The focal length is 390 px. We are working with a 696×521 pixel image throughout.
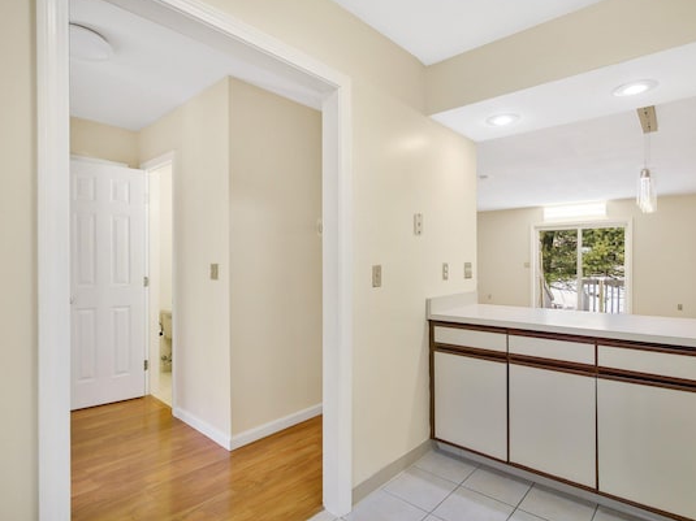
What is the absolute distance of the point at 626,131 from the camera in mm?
3413

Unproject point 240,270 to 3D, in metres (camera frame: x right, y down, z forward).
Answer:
(-0.75, 0.07, 2.75)

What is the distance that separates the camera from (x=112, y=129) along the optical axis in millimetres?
3773

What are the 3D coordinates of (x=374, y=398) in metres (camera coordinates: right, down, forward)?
(0.15, 0.77, 2.18)

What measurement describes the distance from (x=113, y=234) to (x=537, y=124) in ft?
12.0

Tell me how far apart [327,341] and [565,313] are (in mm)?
1586

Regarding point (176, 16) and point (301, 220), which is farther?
point (301, 220)

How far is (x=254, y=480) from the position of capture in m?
2.32

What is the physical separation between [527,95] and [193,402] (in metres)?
3.16

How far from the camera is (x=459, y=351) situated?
8.04 ft

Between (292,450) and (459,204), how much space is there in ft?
7.01

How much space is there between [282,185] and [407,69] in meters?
1.24

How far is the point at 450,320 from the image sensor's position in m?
2.49

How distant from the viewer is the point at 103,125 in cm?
371

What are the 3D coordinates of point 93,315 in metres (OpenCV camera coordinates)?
(-2.22, 0.48, 3.54)

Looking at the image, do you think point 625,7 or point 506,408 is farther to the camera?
point 506,408

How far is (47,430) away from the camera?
1130 millimetres

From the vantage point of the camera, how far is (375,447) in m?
2.19

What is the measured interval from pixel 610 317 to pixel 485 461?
1.16 m

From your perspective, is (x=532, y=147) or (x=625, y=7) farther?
(x=532, y=147)

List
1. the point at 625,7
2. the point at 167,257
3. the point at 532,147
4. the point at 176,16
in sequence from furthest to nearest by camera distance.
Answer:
the point at 167,257
the point at 532,147
the point at 625,7
the point at 176,16

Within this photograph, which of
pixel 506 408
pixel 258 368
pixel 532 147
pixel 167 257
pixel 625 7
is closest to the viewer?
pixel 625 7

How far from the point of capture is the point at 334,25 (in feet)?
6.49
